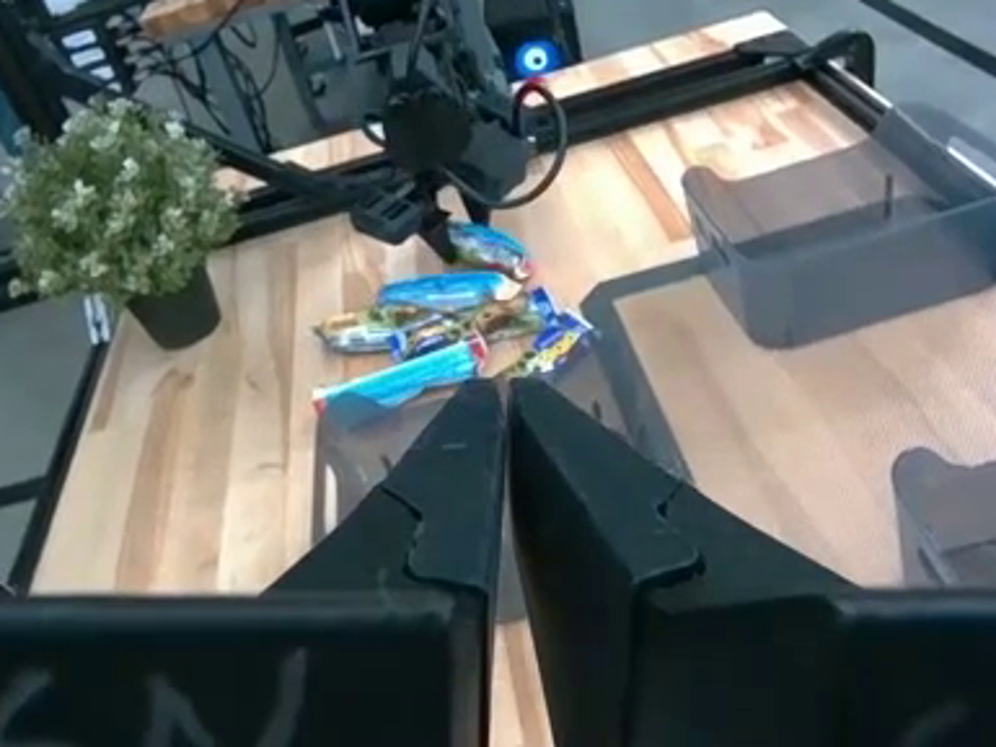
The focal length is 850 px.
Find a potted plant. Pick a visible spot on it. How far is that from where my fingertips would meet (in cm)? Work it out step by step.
Where the fingertips would meet: at (518, 420), depth ≈ 10.9 cm
Potted plant: at (117, 205), depth ≈ 63.2 cm
Forward = object depth - fingertip depth = 63.2 - 10.9 = 52.3 cm
Right of the fingertips ≈ -25.0 cm
Down from the fingertips ≈ -7.2 cm
Straight-line distance = sqrt(forward^2 + right^2 + down^2) = sqrt(52.3^2 + (-25.0)^2 + (-7.2)^2) = 58.4 cm
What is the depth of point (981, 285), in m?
0.56
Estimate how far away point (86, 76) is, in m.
0.78
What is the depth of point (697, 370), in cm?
57.7
